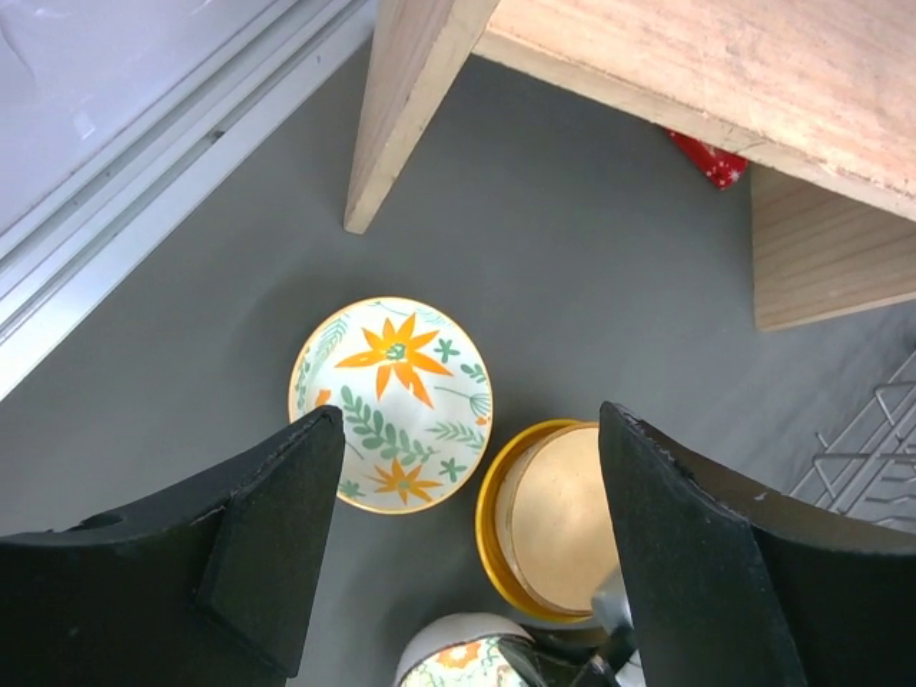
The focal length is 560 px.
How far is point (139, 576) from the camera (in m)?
0.06
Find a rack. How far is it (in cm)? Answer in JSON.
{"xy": [860, 475], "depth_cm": 52.9}
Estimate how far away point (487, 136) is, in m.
0.45
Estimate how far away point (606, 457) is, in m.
0.14
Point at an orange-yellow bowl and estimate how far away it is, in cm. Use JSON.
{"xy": [497, 568], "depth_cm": 32.9}
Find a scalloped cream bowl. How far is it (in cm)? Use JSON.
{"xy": [405, 375], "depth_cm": 36.4}
